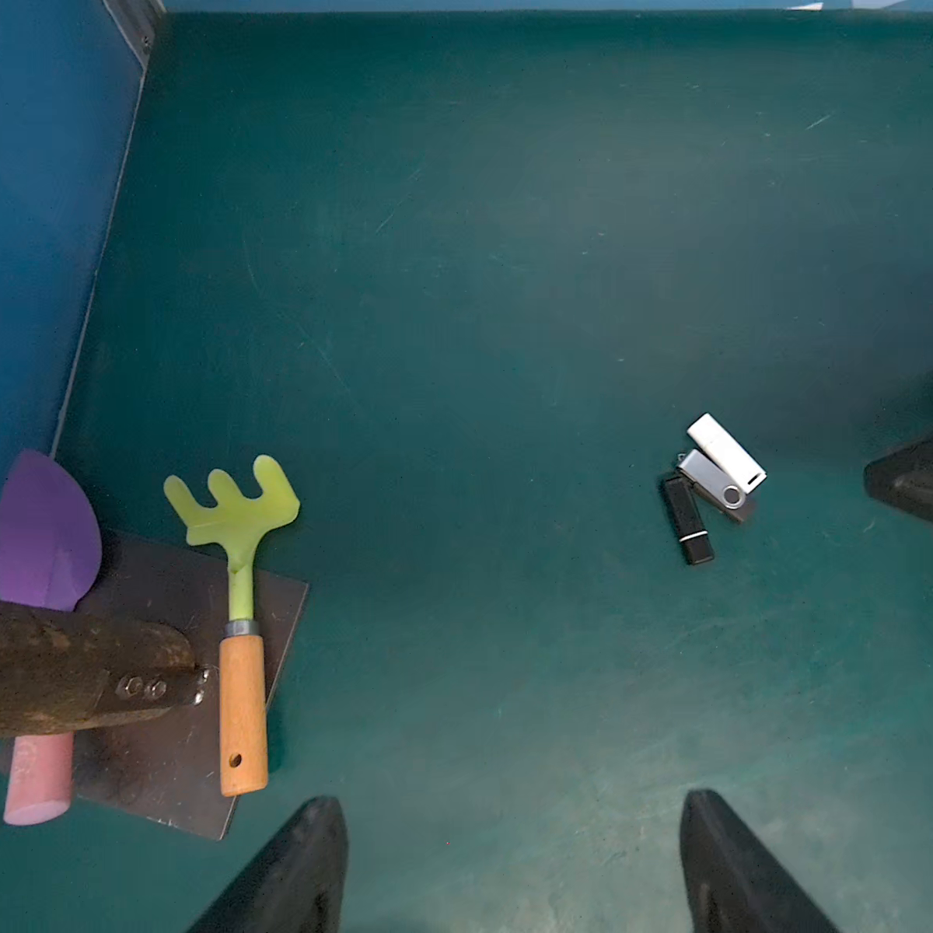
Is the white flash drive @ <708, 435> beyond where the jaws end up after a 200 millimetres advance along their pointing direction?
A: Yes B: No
A

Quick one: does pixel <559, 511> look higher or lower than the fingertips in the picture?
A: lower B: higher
B

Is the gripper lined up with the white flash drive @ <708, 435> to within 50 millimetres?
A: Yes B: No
B

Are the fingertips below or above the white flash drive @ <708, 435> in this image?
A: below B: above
A

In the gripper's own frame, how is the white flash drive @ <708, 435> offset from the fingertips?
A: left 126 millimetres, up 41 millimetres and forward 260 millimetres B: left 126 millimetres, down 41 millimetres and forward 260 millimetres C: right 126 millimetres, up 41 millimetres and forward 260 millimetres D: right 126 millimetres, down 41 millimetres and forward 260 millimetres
D

